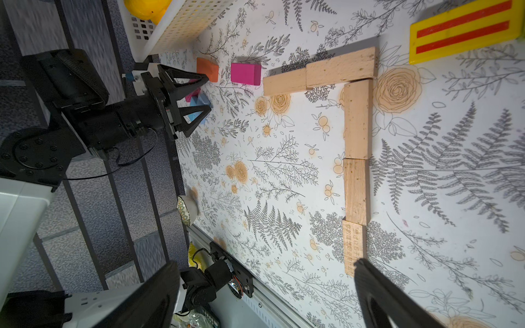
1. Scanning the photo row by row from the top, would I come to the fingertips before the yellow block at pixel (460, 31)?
No.
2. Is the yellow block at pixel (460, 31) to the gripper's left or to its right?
Confirmed: right.
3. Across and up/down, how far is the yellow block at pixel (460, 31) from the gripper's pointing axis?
Go 141 mm right and 110 mm up.
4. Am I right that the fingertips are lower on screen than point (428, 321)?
No.
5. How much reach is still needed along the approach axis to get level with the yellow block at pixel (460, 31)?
About 100 mm.
